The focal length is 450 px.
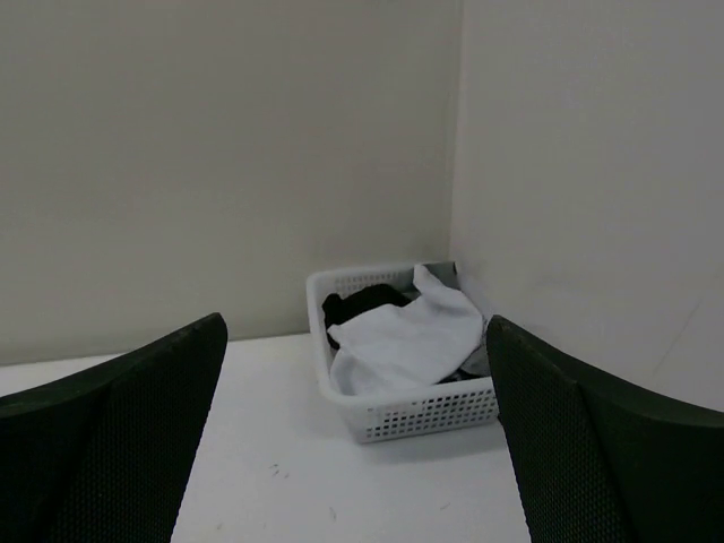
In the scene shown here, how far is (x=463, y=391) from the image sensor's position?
499 millimetres

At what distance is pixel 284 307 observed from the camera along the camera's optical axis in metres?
0.798

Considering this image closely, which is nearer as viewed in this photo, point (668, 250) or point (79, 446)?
point (79, 446)

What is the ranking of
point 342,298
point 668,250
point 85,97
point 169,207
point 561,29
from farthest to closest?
point 342,298 > point 169,207 > point 85,97 > point 561,29 > point 668,250

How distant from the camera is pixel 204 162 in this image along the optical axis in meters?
0.658

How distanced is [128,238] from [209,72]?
11.18 inches

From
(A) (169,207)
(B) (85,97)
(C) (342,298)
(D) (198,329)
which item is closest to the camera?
(D) (198,329)

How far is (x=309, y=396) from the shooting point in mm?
635

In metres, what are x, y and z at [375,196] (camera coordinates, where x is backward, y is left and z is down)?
(-0.736, -0.005, -0.119)

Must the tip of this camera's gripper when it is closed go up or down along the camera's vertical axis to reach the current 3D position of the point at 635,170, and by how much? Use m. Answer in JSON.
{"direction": "up", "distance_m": 0.099}

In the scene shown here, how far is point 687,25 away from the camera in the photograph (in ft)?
0.976

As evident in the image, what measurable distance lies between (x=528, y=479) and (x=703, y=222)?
11.12 inches

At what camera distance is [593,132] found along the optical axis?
39.9 centimetres

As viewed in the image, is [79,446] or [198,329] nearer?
[79,446]

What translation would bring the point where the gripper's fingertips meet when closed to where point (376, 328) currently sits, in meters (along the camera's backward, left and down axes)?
(-0.534, -0.012, 0.073)

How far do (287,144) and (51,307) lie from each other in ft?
1.537

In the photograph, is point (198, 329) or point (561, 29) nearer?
point (198, 329)

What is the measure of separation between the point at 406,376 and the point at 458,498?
0.149 meters

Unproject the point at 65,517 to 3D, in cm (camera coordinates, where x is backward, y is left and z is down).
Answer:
(-7.4, 5.2, 4.2)

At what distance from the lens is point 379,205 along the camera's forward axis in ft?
2.445

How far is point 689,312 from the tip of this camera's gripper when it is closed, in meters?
0.293

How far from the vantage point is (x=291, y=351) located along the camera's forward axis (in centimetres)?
73.7

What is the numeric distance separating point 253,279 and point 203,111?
28.1cm

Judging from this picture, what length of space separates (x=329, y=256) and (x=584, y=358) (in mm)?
448

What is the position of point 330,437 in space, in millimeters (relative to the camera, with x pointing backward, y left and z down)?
(-563, 52, 215)

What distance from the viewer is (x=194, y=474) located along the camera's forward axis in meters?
0.515

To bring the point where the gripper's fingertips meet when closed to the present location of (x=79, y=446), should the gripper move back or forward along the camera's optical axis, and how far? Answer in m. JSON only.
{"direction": "back", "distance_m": 0.073}
